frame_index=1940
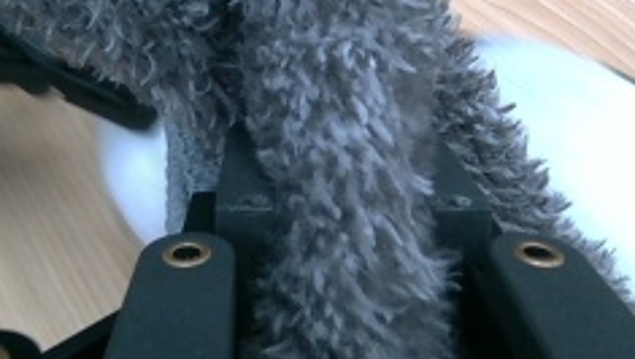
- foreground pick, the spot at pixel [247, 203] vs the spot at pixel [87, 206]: the spot at pixel [247, 203]
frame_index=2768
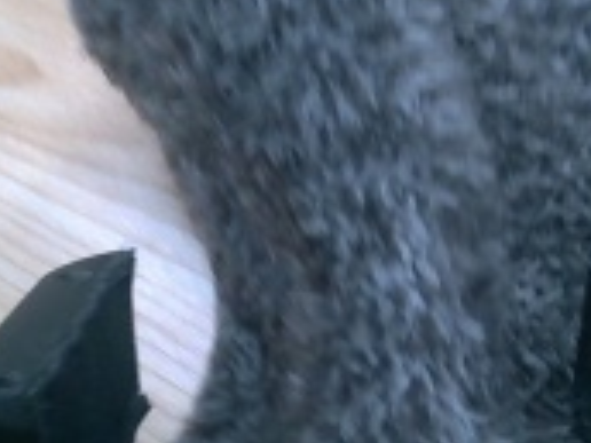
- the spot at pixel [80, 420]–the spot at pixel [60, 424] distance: 6 millimetres
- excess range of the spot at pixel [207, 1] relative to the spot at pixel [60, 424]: 33 millimetres
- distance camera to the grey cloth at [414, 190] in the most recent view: 96 millimetres
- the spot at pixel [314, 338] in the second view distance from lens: 95 millimetres
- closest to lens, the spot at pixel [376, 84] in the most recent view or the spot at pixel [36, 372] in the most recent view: the spot at pixel [36, 372] in the most recent view
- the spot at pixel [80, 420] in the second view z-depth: 76 millimetres
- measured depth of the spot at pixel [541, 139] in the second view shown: 122 millimetres
